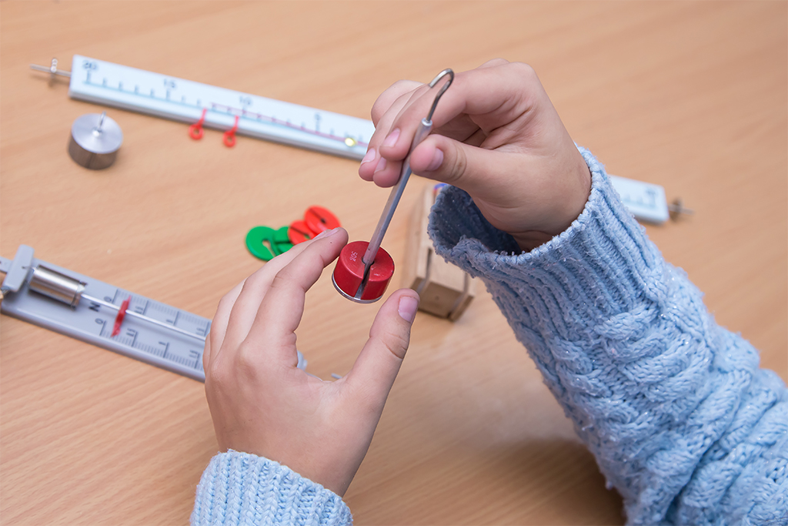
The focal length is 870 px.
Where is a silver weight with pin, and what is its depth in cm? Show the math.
Position in the image: (95, 140)
Opposite edges: (88, 167), (102, 112)
Apparent size = sqrt((102 - 88)^2 + (167 - 112)^2) = 57 px
Actual size: about 3.3 cm
Depth = focal length * actual size / apparent size = 870 * 3.3 / 57 = 50.4 cm
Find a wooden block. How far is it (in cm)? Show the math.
Position in the image: (432, 268)
Opposite edges: (414, 208), (452, 320)
Apparent size = sqrt((452 - 414)^2 + (320 - 208)^2) = 118 px
Actual size: about 6.8 cm
Depth = focal length * actual size / apparent size = 870 * 6.8 / 118 = 50.1 cm
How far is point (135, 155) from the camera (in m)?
0.519
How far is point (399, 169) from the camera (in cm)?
37.0
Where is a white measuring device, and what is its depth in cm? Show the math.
Position in the image: (271, 121)
Opposite edges: (35, 68), (687, 210)
Apparent size = sqrt((687 - 35)^2 + (210 - 68)^2) = 667 px
Actual size: about 42.2 cm
Depth = focal length * actual size / apparent size = 870 * 42.2 / 667 = 55.0 cm
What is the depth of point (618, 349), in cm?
42.1
